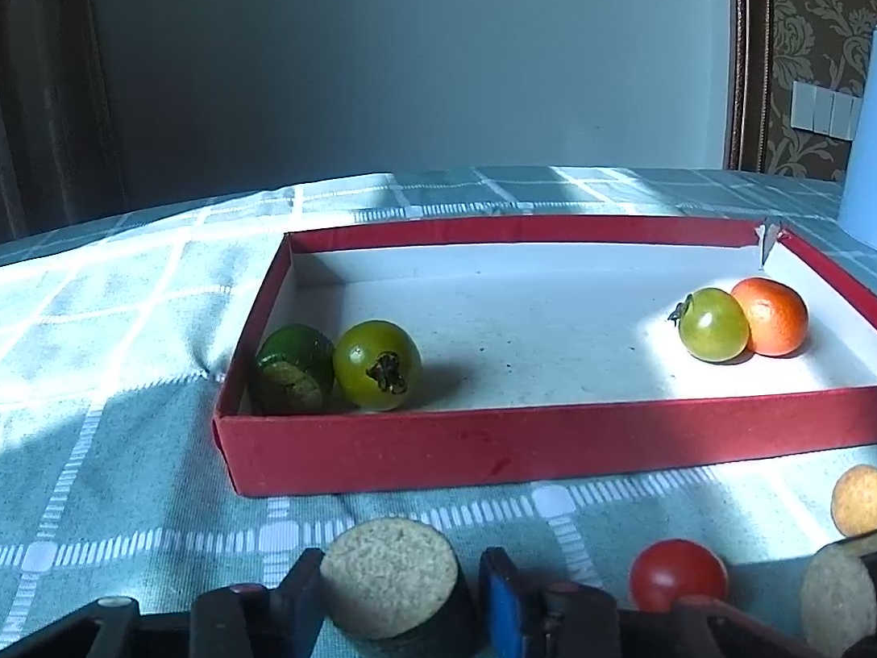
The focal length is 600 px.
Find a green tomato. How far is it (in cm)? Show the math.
Pixel: (376, 357)
Edges: (339, 384), (415, 346)
Apparent size = √((415 - 339)² + (384 - 346)²) = 85 px
True size ≈ 3.2 cm
Distance from the camera = focal length · true size / apparent size = 600 · 3.2 / 85 = 22.6 cm
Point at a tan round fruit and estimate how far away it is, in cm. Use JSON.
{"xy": [868, 500], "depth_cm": 15.5}
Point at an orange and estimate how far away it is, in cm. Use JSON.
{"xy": [775, 310], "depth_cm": 24.8}
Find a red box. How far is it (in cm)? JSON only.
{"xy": [568, 299], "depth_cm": 31.3}
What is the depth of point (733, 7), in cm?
73.6
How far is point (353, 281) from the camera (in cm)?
34.2
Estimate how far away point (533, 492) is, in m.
0.199
